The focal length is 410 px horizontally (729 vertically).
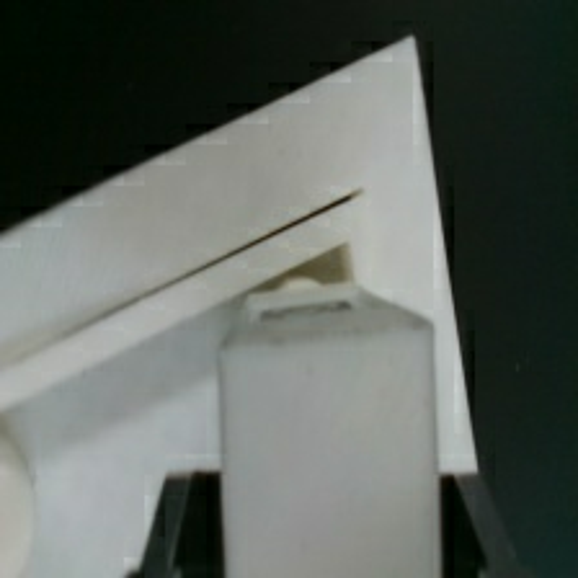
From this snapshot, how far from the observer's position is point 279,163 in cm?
11.6

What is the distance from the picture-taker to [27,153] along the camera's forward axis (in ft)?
0.470

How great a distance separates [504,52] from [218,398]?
0.122m

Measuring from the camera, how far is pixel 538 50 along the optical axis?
143 millimetres

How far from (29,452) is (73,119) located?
0.223 ft

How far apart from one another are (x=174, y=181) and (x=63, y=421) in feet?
0.233

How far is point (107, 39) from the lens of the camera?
14.2 cm

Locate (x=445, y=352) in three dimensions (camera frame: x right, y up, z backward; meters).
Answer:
(0.044, -0.011, -0.119)

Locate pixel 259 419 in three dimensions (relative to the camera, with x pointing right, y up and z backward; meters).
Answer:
(-0.005, -0.012, -0.063)

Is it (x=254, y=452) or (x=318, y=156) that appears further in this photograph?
(x=318, y=156)

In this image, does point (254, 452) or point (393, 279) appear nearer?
point (254, 452)

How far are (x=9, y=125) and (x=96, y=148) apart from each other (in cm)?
3.1

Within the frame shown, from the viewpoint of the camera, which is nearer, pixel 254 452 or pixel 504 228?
pixel 254 452

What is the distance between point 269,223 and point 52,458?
0.310 feet

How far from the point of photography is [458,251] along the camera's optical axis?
0.146 metres

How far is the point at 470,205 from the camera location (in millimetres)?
145

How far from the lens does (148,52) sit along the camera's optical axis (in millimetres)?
142

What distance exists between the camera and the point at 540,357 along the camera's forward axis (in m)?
0.148

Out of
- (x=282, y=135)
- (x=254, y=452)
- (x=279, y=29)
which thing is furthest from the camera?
(x=279, y=29)

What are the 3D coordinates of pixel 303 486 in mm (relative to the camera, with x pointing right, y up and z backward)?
(2, -18, -63)

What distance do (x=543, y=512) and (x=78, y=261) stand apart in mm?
164

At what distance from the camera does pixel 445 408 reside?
0.120 meters

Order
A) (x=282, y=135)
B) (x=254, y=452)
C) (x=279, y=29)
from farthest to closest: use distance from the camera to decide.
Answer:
(x=279, y=29) → (x=282, y=135) → (x=254, y=452)
